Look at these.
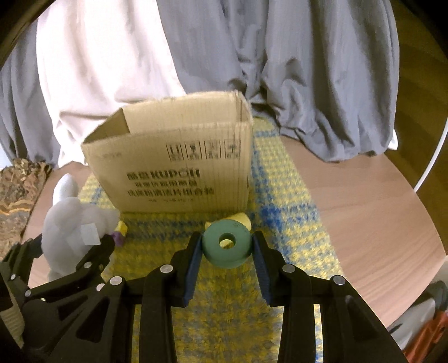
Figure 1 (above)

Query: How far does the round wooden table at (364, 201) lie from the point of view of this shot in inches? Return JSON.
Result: {"value_in": 11.2}
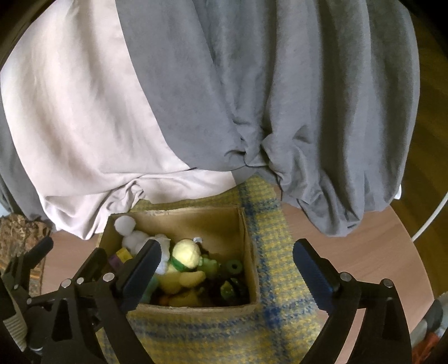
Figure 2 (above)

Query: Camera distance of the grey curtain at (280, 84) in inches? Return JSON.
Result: {"value_in": 9.2}
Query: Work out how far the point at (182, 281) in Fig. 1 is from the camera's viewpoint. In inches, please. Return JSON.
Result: {"value_in": 2.8}
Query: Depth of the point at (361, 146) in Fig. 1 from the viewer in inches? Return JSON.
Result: {"value_in": 14.8}
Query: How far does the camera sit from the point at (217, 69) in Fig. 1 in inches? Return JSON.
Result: {"value_in": 14.1}
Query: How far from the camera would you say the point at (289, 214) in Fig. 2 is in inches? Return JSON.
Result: {"value_in": 16.9}
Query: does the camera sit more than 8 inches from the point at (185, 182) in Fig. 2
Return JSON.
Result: {"value": true}
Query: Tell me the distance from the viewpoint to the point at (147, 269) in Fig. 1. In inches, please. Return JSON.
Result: {"value_in": 8.3}
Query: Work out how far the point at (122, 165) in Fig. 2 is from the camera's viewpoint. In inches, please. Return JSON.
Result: {"value_in": 14.3}
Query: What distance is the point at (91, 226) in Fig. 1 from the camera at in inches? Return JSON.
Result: {"value_in": 3.9}
